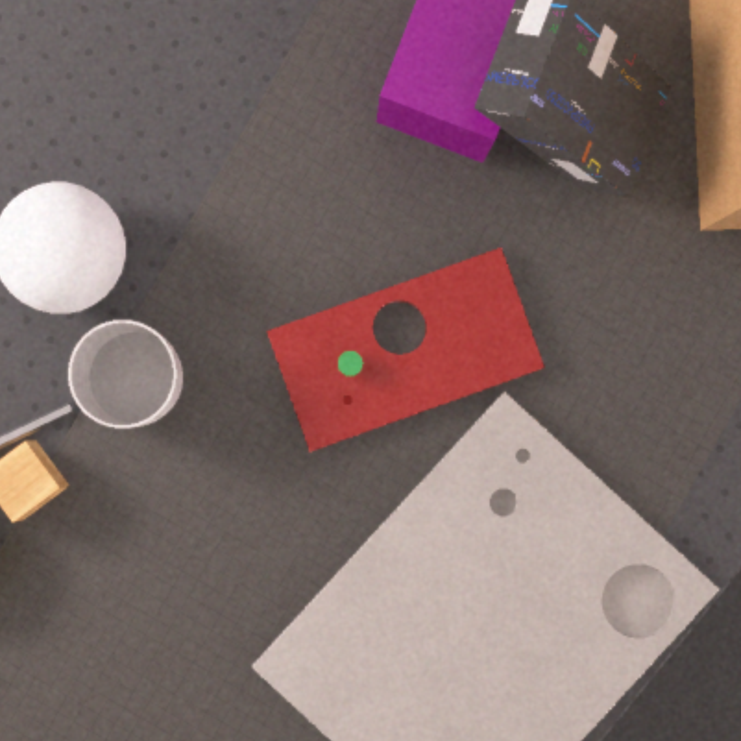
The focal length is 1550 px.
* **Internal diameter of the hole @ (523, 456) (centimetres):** 0.8
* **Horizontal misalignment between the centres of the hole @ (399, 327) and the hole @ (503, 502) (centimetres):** 11.0
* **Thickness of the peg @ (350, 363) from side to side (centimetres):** 1.3
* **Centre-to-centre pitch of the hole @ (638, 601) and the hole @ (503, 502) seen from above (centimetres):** 9.0
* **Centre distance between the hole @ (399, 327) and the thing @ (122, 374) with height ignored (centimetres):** 14.6
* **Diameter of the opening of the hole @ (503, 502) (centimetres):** 1.5
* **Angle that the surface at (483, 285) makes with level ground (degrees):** 0
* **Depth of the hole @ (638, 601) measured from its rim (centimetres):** 0.7
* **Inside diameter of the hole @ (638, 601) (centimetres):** 4.0
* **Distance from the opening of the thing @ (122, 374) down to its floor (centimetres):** 5.1
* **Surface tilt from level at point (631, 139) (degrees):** 51
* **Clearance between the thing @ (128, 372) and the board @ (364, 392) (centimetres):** 4.9
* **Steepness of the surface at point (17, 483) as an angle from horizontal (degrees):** 0
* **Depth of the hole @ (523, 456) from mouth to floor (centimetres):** 0.4
